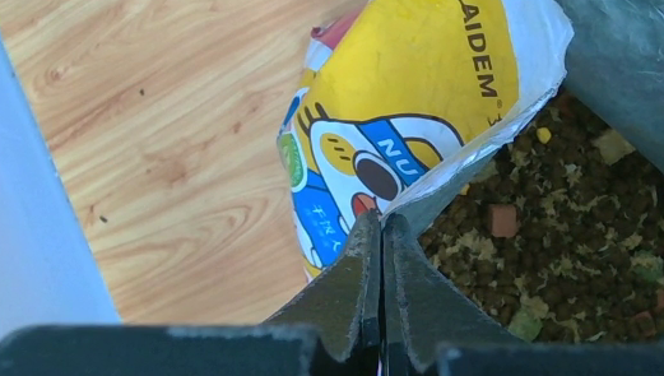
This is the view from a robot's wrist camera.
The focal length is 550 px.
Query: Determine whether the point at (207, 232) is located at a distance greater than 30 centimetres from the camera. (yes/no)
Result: yes
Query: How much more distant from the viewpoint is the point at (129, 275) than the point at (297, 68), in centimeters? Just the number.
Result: 7.0
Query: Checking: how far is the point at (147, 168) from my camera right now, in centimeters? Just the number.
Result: 49.2
